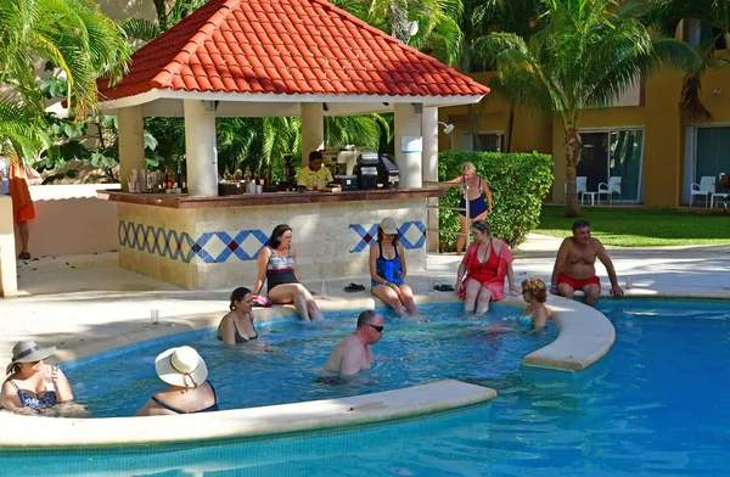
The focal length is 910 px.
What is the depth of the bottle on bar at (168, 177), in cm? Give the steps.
Opposite edges: (168, 166), (167, 188)
Physical size ~ 37.8 cm
Apparent size = sqrt((168 - 167)**2 + (188 - 166)**2) = 22 px
Distance from the camera = focal length * physical size / apparent size = 910 * 37.8 / 22 = 1563.5 cm
